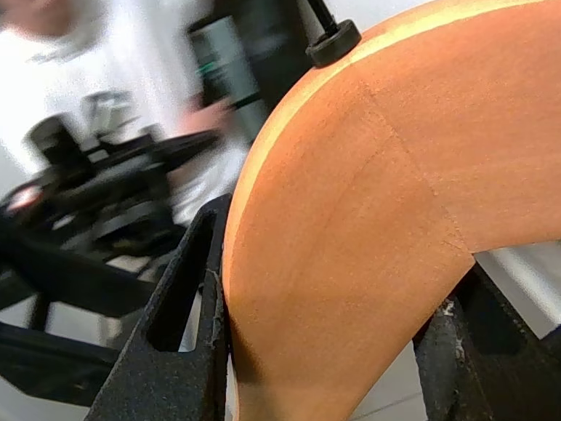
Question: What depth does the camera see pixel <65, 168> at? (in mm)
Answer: 543 millimetres.

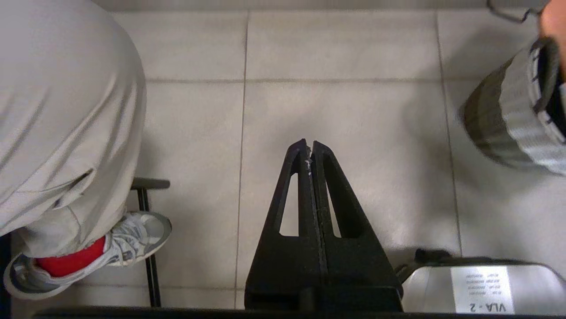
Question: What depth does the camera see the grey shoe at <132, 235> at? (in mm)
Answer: 584 millimetres.

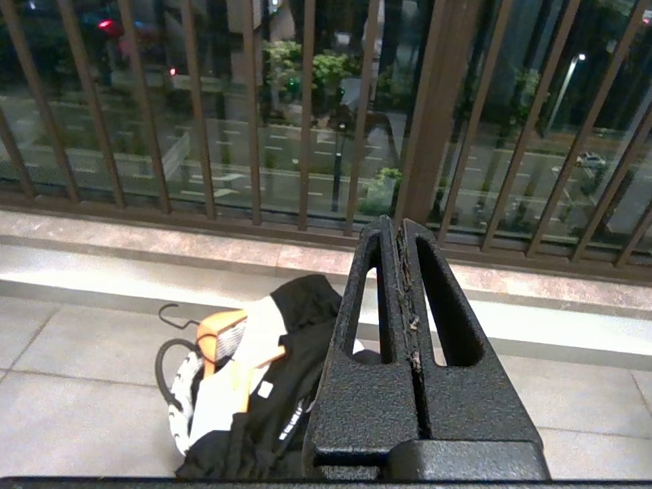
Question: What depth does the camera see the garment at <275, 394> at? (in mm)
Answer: 817 millimetres.

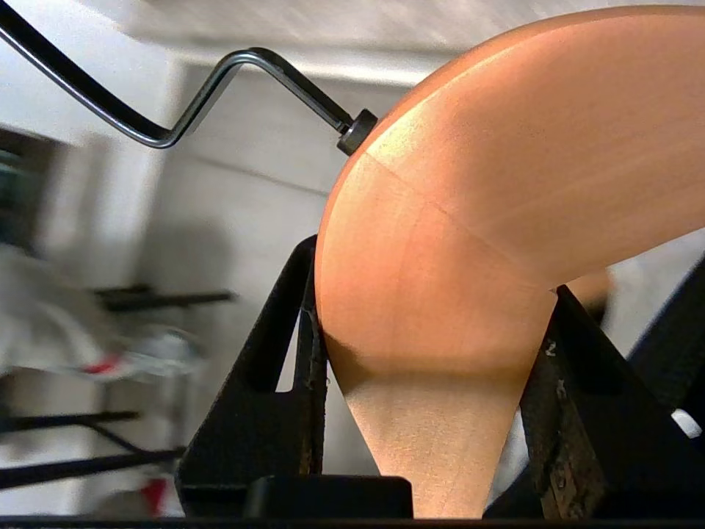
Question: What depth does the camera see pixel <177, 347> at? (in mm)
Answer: 1126 millimetres.

